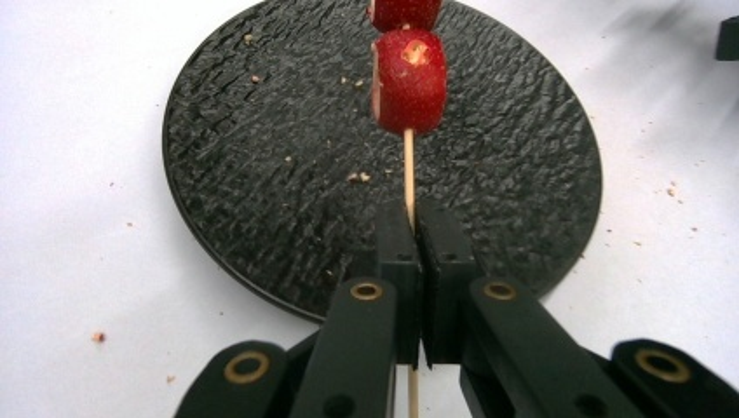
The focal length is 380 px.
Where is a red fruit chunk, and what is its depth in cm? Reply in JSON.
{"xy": [408, 75], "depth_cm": 9.3}
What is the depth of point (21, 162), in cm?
17.2
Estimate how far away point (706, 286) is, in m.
0.18
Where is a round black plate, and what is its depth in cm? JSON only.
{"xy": [272, 133], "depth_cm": 18.2}
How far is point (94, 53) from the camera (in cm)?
20.8
